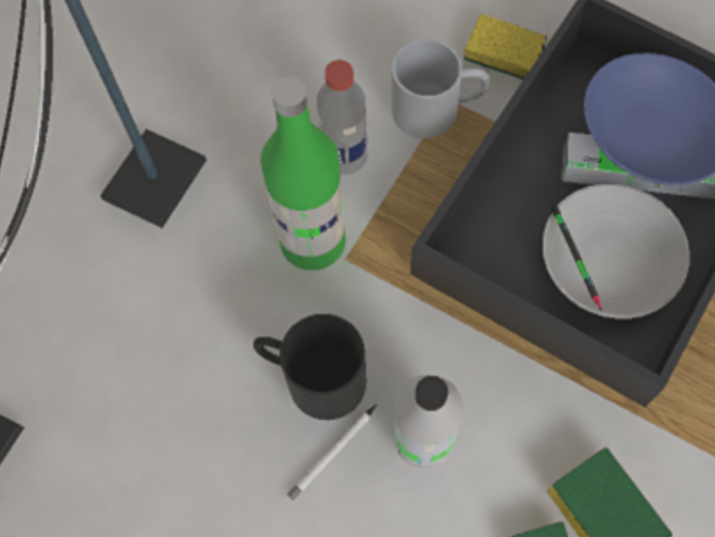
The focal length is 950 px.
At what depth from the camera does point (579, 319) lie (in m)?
1.055

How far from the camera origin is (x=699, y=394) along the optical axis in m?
1.020

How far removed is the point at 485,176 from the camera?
1.129 meters

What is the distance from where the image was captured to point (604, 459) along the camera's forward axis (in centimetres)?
95.4

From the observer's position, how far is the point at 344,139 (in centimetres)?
106.4

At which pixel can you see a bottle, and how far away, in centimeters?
[303, 181], 91.0 centimeters

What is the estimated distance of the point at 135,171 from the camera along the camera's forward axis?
112.9 cm

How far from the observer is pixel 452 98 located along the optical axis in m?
1.097

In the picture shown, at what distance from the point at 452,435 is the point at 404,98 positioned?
0.405 meters

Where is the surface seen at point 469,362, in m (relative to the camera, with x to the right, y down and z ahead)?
(0.124, 0.103, 1.042)

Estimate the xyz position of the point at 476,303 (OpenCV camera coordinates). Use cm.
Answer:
(13.2, 3.9, 104.4)

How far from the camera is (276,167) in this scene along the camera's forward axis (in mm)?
907

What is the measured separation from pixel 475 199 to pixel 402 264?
0.392 feet
